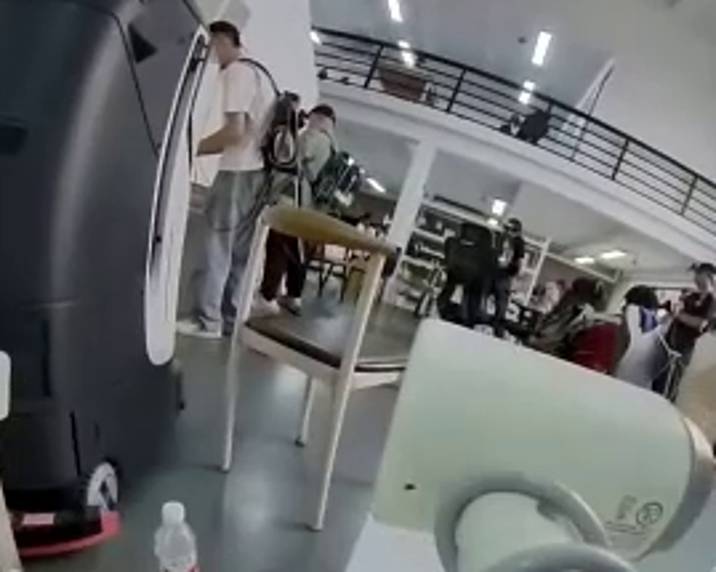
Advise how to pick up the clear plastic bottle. Grip its sides gently, keeping it upright.
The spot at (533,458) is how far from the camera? About 0.3 ft
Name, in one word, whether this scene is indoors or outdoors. Indoors
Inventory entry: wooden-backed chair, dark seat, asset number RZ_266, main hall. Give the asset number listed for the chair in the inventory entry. The chair's asset number is RZ_266.
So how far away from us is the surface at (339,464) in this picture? About 4.0 ft
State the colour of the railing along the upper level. The railing is black.
